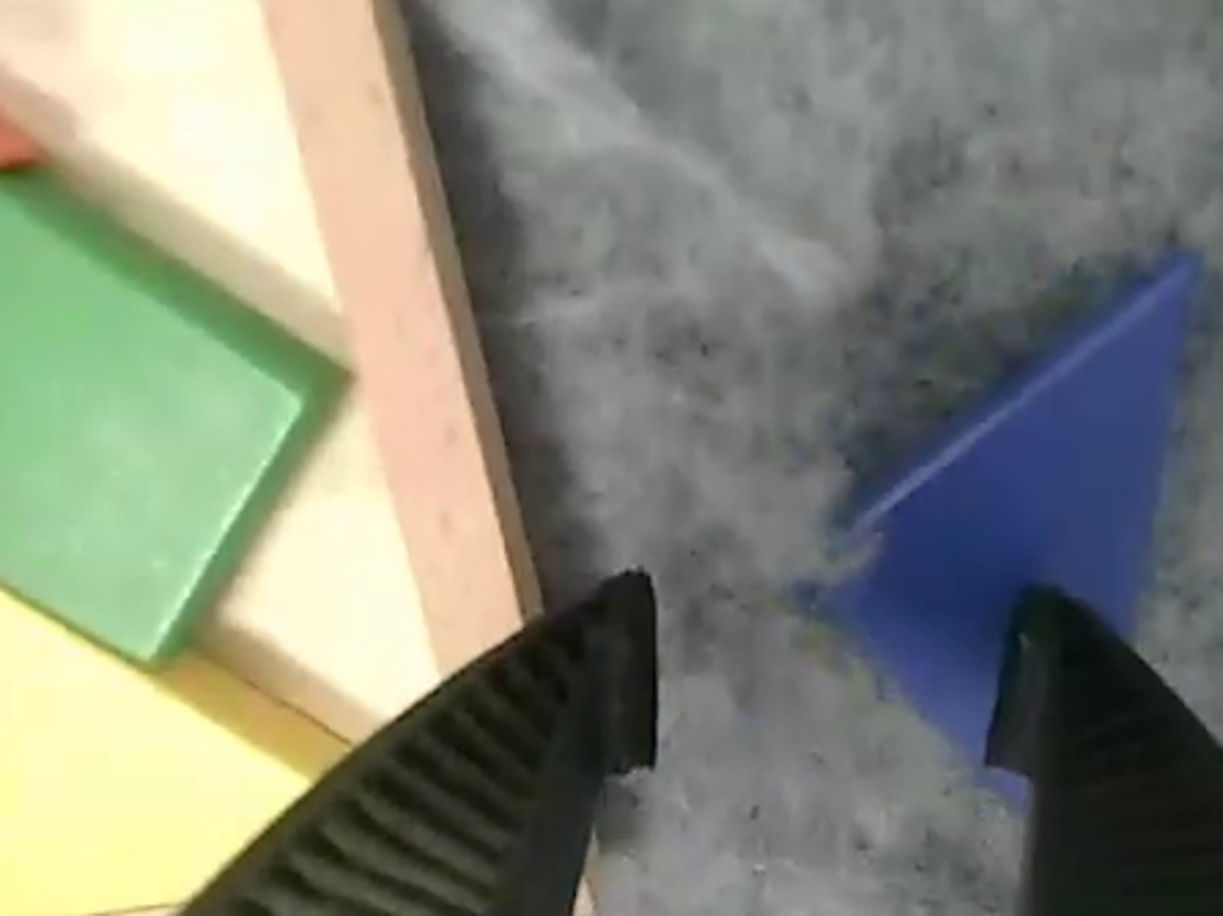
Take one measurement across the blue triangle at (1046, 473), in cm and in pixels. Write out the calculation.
Physical size ≈ 2.5 cm
Opposite edges: (979, 406), (1144, 571)
Size in the image = √((1144 - 979)² + (571 - 406)²) = 233 px
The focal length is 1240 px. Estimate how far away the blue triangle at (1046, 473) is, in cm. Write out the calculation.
Depth = focal length · physical size / size in the image = 1240 · 2.5 / 233 = 13.3 cm
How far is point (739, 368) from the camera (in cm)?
12.7
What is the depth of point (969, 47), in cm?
11.7
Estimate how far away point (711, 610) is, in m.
0.134
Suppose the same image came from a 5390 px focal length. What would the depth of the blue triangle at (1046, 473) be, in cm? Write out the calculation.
Depth = focal length · physical size / size in the image = 5390 · 2.5 / 233 = 57.8 cm
